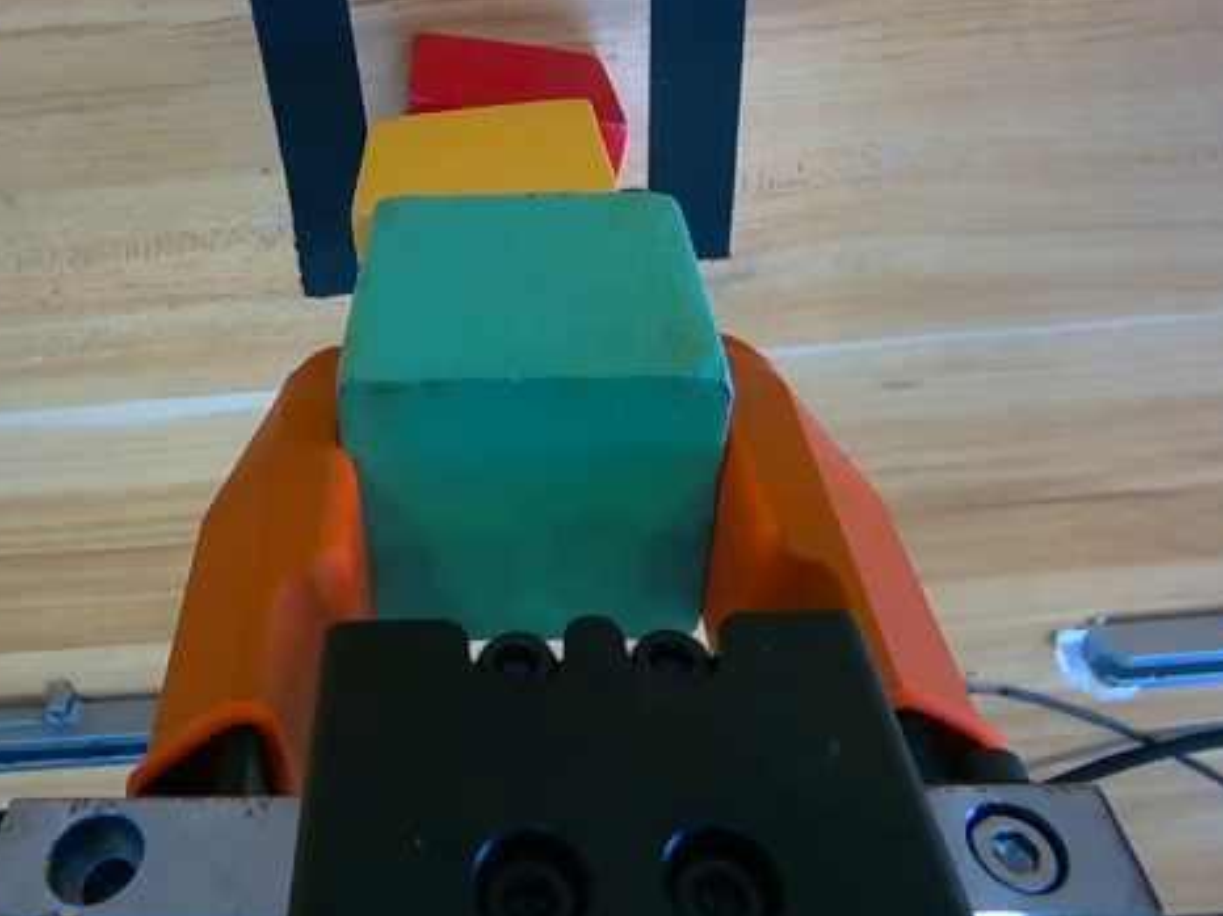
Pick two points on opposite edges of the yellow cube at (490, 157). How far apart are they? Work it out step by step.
Real size: about 4.0 cm
Opposite edges: (358, 192), (597, 129)
Size in the image = sqrt((597 - 358)^2 + (192 - 129)^2) = 247 px
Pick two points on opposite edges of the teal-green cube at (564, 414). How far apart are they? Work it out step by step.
Real size: about 4.1 cm
Opposite edges: (342, 420), (728, 410)
Size in the image = sqrt((728 - 342)^2 + (420 - 410)^2) = 386 px
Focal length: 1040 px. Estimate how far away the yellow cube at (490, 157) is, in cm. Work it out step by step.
Depth = focal length * real size / size in the image = 1040 * 4.0 / 247 = 16.8 cm
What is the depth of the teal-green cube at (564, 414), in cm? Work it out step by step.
Depth = focal length * real size / size in the image = 1040 * 4.1 / 386 = 11.0 cm
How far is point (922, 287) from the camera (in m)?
0.252
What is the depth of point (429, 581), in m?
0.124
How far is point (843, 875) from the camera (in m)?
0.062
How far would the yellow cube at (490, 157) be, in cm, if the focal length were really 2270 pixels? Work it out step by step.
Depth = focal length * real size / size in the image = 2270 * 4.0 / 247 = 36.8 cm
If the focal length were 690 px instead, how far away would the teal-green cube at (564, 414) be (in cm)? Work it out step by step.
Depth = focal length * real size / size in the image = 690 * 4.1 / 386 = 7.3 cm
